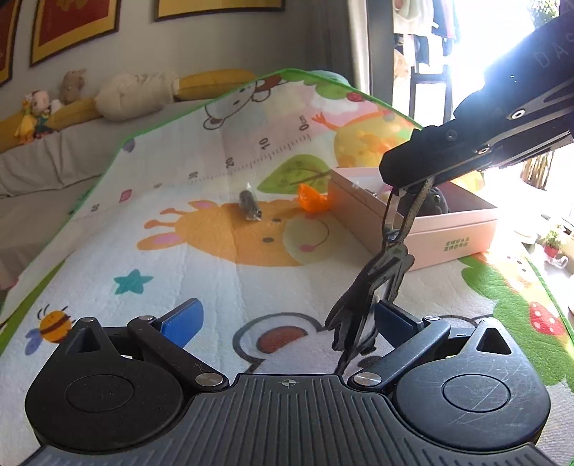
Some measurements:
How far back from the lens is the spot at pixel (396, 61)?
About 132.5 centimetres.
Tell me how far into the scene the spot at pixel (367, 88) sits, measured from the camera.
About 84.2 centimetres.
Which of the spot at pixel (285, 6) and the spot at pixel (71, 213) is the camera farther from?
The spot at pixel (285, 6).
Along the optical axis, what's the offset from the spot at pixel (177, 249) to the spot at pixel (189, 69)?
About 79.6 centimetres.
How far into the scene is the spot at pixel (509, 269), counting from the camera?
About 28.2 centimetres.
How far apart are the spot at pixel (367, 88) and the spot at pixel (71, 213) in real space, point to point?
About 108.5 centimetres.
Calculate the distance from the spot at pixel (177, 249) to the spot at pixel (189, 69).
About 123.6 centimetres.
